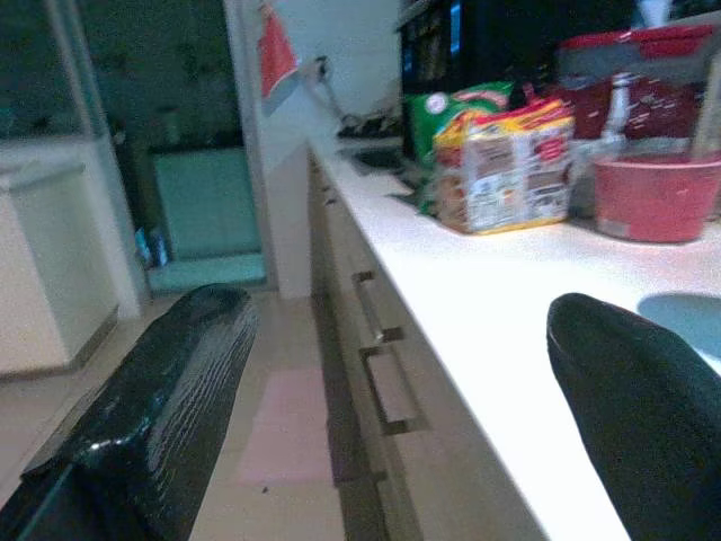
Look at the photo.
- Depth estimate for the spot at pixel column 588, row 399, please. (in millimetres) Answer in JSON.
- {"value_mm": 85}
- how far away is the spot at pixel column 620, row 134 from the camera in this shot
(in millimetres) Answer in JSON.
- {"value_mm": 516}
- Is the spot at pixel column 490, row 114 nearer the camera than the spot at pixel column 473, row 319, or is it the reverse? Answer in JSON.
- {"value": "spot at pixel column 473, row 319"}
- Checking: how far is the spot at pixel column 630, row 339 from my camera right now? (in millimetres) Answer in JSON.
- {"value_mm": 75}
- how far is the spot at pixel column 620, row 134 from the spot at pixel column 473, row 319 in real life
(in millimetres) Answer in JSON.
- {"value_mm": 328}
- I'd like the distance from the camera to the spot at pixel column 549, row 180. (in millimetres) Answer in JSON.
- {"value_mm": 519}
- Find the distance between the spot at pixel column 522, row 228 and the camera. (in millimetres) Answer in JSON.
- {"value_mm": 531}
